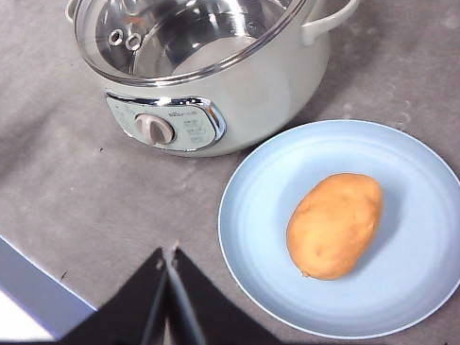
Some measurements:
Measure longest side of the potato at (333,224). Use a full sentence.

A ruler laid along the potato at (333,224) would read about 9.0 centimeters.

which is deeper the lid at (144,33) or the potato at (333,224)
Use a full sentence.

Of the two, the lid at (144,33) and the potato at (333,224), the farther is the lid.

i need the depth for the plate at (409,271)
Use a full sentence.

The distance between the lens and the plate at (409,271) is 34.4 centimeters.

